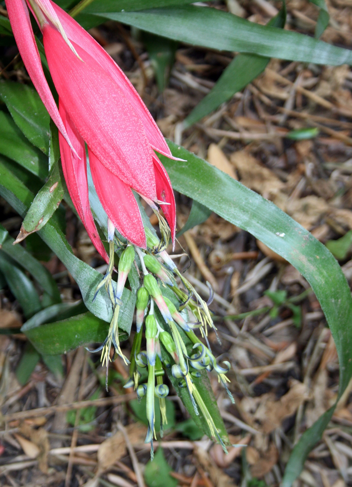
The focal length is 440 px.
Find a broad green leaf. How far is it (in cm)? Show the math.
Position in the image: (234, 77)
Edges: (186, 127), (285, 3)
Size in the image = sqrt((285 - 186)^2 + (127 - 3)^2) = 159 px
True size: about 9.8 cm
Depth = focal length * true size / size in the image = 440 * 9.8 / 159 = 27.1 cm
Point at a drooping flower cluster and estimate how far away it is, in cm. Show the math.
Position in the image: (164, 333)
Edges: (146, 228), (224, 448)
Size in the image = sqrt((224 - 146)^2 + (448 - 228)^2) = 233 px
True size: about 9.7 cm
Depth = focal length * true size / size in the image = 440 * 9.7 / 233 = 18.3 cm
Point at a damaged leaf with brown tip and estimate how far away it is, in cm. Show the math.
Position in the image: (43, 205)
Edges: (17, 242), (58, 163)
Size in the image = sqrt((58 - 17)^2 + (242 - 163)^2) = 89 px
True size: about 3.6 cm
Depth = focal length * true size / size in the image = 440 * 3.6 / 89 = 17.8 cm
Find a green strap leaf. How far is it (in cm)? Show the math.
Position in the image: (69, 333)
Edges: (29, 339), (131, 321)
Size in the image = sqrt((131 - 29)^2 + (339 - 321)^2) = 104 px
True size: about 4.7 cm
Depth = focal length * true size / size in the image = 440 * 4.7 / 104 = 19.9 cm
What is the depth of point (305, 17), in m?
0.33
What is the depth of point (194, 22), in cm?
23.5
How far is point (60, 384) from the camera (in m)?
0.29
